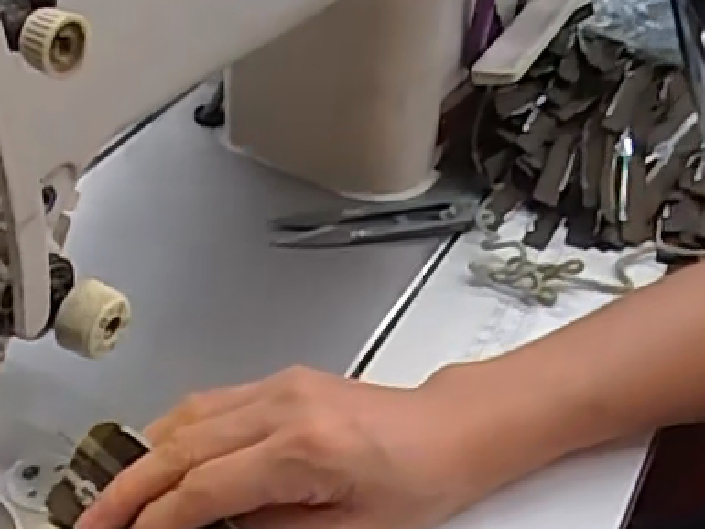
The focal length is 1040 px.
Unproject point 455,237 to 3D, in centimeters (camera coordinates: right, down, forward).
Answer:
(5.1, -1.4, 51.8)

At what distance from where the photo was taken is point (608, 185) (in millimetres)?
535

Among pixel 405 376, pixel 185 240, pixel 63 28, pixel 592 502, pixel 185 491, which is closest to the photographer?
pixel 63 28

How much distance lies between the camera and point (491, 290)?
1.599 ft

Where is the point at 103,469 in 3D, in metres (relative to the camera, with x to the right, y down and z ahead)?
(-0.089, 0.073, 0.373)

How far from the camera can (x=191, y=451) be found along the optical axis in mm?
355

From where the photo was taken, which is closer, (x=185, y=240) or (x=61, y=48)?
(x=61, y=48)

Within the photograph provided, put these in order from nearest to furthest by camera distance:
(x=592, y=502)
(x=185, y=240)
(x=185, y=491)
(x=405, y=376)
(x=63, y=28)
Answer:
(x=63, y=28)
(x=185, y=491)
(x=592, y=502)
(x=405, y=376)
(x=185, y=240)

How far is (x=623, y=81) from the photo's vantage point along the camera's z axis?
22.46 inches

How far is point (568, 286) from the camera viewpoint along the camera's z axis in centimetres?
49.2

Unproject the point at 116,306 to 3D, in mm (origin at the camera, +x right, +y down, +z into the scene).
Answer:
(-64, 11, 280)

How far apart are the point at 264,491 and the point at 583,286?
0.216 meters

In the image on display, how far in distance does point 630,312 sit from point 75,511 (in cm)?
23.0

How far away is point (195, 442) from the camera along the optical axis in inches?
14.08

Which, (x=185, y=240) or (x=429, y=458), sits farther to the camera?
(x=185, y=240)

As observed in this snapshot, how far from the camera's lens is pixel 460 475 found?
1.249ft

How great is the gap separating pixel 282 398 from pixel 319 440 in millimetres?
22

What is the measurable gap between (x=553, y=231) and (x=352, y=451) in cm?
21.9

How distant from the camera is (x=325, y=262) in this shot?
504 millimetres

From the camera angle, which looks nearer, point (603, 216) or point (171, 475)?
point (171, 475)

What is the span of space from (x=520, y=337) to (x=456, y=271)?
46 mm

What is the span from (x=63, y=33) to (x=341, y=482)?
0.183 meters

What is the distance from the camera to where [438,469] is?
374mm
